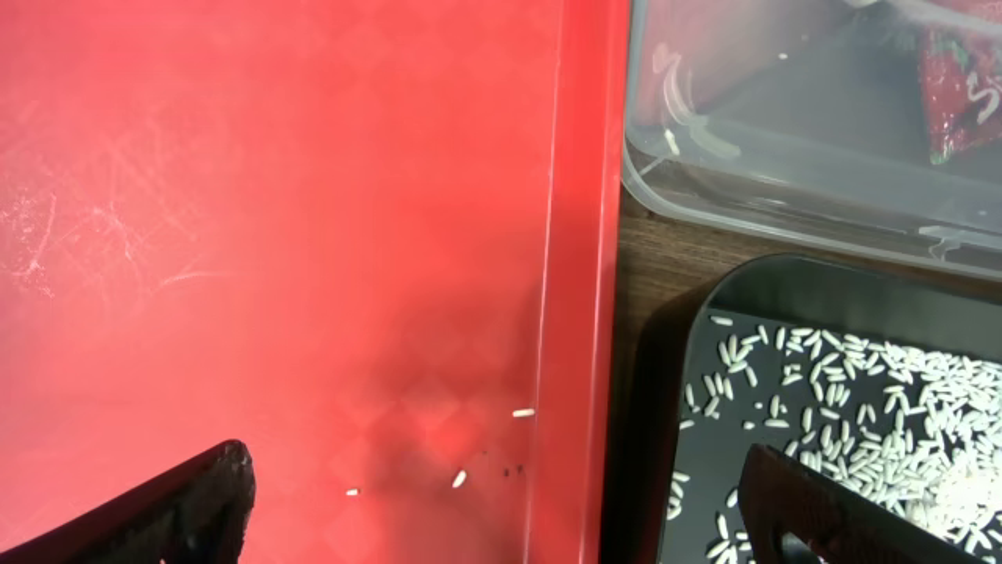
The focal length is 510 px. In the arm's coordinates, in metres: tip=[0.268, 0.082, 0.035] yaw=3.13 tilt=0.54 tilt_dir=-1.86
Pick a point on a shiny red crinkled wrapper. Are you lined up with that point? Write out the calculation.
Shiny red crinkled wrapper: at (962, 54)
Going straight down, the gripper lands at: (469, 421)
Gap right in the picture ≈ 0.165 m
Gap up in the picture ≈ 0.119 m
Picture right, in the arm's axes = (cos(yaw), sin(yaw)) = (cos(3.13), sin(3.13)) = (-1.000, 0.012)
Picture up, in the arm's axes = (-sin(yaw), cos(yaw)) = (-0.012, -1.000)
Move = gap right × picture right + gap up × picture up = 0.165 × (-1.000, 0.012) + 0.119 × (-0.012, -1.000) = (-0.166, -0.117) m
Target = tip + move = (0.268, 0.082) + (-0.166, -0.117) = (0.102, -0.035) m
Distance to move = √((-0.166)² + (-0.117)²) = 0.203 m
Lined up (within 0.02 m)? 0.203 ≥ 0.02, so no
